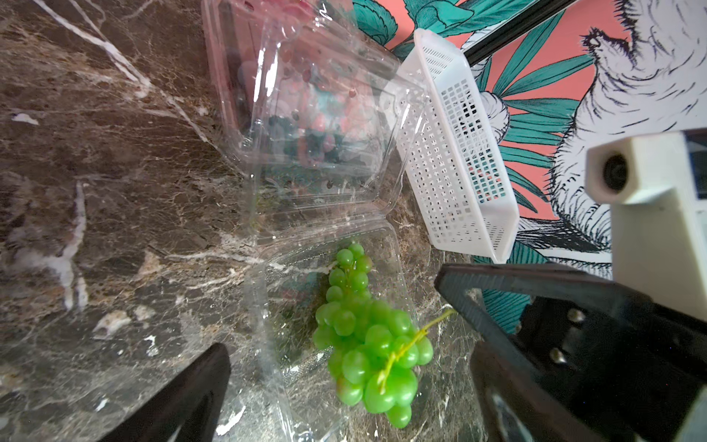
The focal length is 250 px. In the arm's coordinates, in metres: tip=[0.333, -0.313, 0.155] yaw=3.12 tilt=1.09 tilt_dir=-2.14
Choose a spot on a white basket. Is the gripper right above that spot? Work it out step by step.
White basket: at (455, 169)
Spot straight below the gripper: (217, 340)
Error right in the image ≈ 0.247 m
Error up in the image ≈ 0.198 m
Image right, in the arm's axes = (cos(yaw), sin(yaw)) = (cos(3.12), sin(3.12)) = (-1.000, 0.022)
Image up, in the arm's axes = (-sin(yaw), cos(yaw)) = (-0.022, -1.000)
Move = error right × image right + error up × image up = 0.247 × (-1.000, 0.022) + 0.198 × (-0.022, -1.000) = (-0.251, -0.193) m
New position = tip + move = (0.333, -0.313) + (-0.251, -0.193) = (0.082, -0.506) m
Length of the move = √((-0.251)² + (-0.193)²) = 0.317 m
Lined up (within 0.02 m)? 0.317 ≥ 0.02, so no
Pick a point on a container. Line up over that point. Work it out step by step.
Container: at (322, 109)
Spot straight below the gripper: (217, 340)
Error right in the image ≈ 0.022 m
Error up in the image ≈ 0.163 m
Image right, in the arm's axes = (cos(yaw), sin(yaw)) = (cos(3.12), sin(3.12)) = (-1.000, 0.022)
Image up, in the arm's axes = (-sin(yaw), cos(yaw)) = (-0.022, -1.000)
Move = error right × image right + error up × image up = 0.022 × (-1.000, 0.022) + 0.163 × (-0.022, -1.000) = (-0.026, -0.163) m
New position = tip + move = (0.333, -0.313) + (-0.026, -0.163) = (0.307, -0.476) m
Length of the move = √((-0.026)² + (-0.163)²) = 0.165 m
Lined up before moving (within 0.02 m)? 0.165 ≥ 0.02, so no
